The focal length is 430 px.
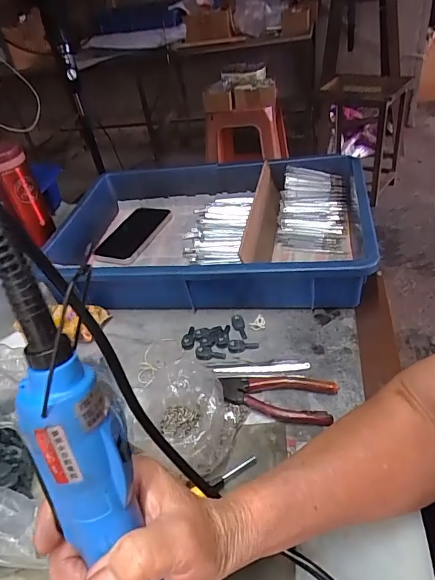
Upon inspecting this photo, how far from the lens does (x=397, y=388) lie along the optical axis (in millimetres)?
321

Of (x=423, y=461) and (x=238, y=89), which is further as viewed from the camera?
(x=238, y=89)

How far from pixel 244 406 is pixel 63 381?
0.27 meters

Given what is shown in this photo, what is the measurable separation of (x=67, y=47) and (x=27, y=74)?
9.96 inches

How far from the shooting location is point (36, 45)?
1549 millimetres

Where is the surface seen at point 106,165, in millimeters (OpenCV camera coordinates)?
(-576, -642, 2199)

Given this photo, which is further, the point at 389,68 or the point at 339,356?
the point at 389,68

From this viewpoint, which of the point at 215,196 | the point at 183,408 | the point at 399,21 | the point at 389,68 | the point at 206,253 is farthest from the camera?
the point at 389,68

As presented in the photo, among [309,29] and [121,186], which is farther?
[309,29]

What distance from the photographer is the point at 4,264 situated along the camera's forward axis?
0.16m

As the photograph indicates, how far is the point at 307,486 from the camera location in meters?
0.27

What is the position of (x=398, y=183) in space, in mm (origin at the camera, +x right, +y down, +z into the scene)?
(698, -412, 1652)

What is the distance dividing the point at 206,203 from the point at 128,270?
258 mm

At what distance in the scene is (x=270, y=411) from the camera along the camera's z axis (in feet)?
1.34

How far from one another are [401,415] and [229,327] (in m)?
0.24

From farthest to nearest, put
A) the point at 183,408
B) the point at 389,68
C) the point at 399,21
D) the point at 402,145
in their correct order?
the point at 402,145, the point at 389,68, the point at 399,21, the point at 183,408

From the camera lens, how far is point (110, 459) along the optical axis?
0.19 meters

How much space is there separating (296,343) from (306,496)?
222 millimetres

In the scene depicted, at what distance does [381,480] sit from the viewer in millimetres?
284

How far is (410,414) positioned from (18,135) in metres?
2.08

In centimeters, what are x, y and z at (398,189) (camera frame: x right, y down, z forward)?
(69.3, -38.6, 163.9)

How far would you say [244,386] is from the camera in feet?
1.43

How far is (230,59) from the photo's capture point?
142.0cm
